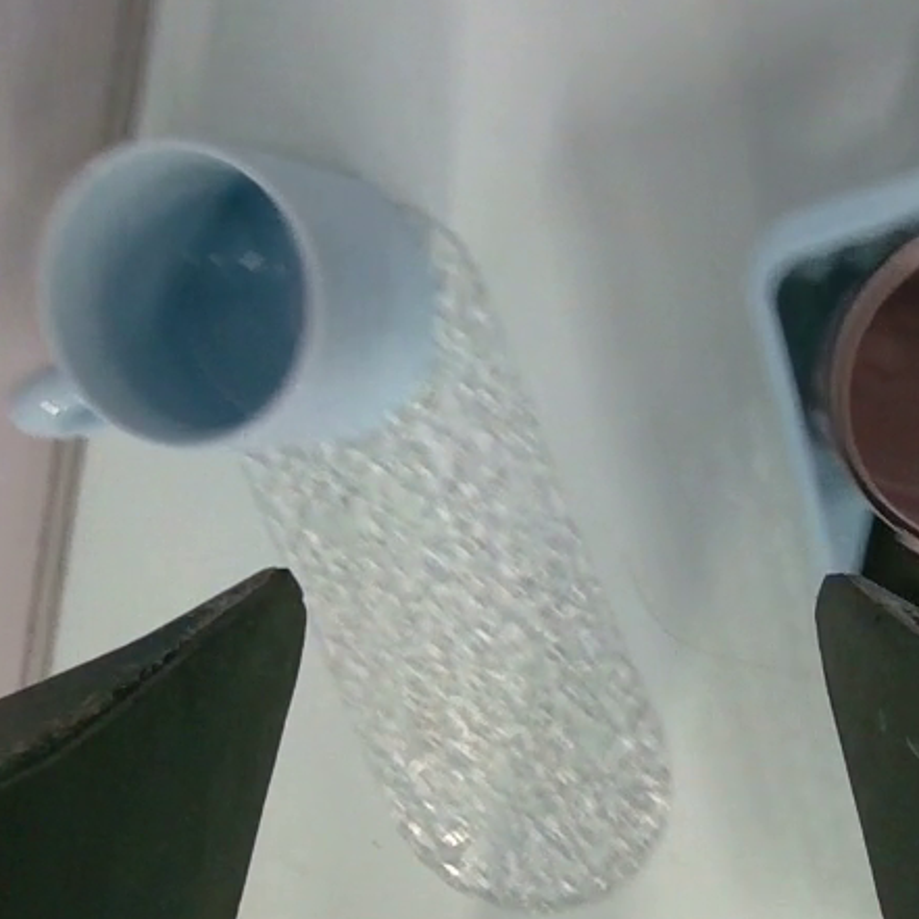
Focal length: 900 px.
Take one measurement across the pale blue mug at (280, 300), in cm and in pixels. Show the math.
Real size ~ 12.3 cm
Edge pixels: (42, 284), (433, 311)
Size in pixels = sqrt((433 - 42)**2 + (311 - 284)**2) = 392 px
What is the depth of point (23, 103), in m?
0.35
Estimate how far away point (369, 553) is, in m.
0.36
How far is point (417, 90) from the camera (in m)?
0.33
